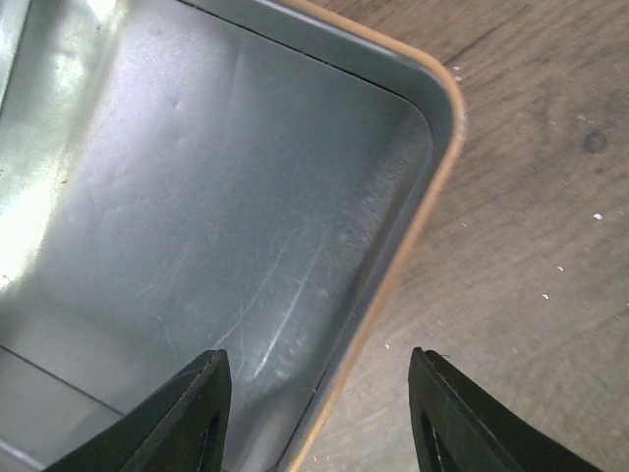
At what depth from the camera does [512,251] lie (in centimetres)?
14.9

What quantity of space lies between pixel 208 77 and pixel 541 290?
16.0 centimetres

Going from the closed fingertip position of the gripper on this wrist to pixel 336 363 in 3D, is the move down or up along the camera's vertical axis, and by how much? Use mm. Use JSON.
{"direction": "down", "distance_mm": 20}

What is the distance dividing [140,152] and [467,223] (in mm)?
142

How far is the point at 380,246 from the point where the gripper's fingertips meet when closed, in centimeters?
7.4

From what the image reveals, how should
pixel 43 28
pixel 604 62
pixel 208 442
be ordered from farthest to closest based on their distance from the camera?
1. pixel 43 28
2. pixel 604 62
3. pixel 208 442

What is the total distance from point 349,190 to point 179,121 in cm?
7.9

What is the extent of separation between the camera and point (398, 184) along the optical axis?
0.502ft

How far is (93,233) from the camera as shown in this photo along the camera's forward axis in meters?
0.176

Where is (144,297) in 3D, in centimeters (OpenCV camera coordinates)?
(-7.7, 2.8, 17.6)

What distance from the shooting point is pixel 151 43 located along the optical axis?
0.530 ft

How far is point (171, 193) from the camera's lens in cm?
16.8

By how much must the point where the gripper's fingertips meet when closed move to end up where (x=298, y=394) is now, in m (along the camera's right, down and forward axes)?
(-0.008, 0.037, 0.076)

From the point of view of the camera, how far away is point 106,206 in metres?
0.174

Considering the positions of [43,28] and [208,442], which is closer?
[208,442]

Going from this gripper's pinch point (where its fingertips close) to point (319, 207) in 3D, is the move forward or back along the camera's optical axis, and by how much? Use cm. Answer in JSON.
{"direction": "forward", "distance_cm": 6.4}

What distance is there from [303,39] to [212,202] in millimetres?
76

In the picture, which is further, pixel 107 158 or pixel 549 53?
pixel 107 158

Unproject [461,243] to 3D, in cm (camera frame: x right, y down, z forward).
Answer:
(5.9, 0.3, 15.2)

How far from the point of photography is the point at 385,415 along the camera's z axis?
165 millimetres

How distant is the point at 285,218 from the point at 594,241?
0.394ft

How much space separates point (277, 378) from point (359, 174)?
0.316 ft

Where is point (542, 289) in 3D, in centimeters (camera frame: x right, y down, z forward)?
(9.0, 2.1, 14.9)

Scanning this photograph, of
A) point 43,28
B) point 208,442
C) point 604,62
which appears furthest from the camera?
point 43,28

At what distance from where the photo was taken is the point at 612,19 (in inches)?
5.32

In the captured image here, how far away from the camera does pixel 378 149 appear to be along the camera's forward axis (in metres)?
0.153
